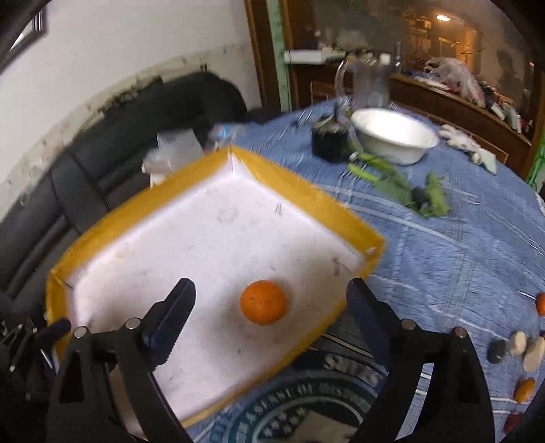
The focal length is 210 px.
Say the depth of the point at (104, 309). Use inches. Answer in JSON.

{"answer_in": 6.6}

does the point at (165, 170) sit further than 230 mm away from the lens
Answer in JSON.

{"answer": true}

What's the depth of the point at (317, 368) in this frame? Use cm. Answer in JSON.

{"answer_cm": 12.9}

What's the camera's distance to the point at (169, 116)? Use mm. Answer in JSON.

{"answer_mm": 799}

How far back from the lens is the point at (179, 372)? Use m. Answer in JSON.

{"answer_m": 0.130}

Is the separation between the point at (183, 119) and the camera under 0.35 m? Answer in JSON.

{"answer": false}

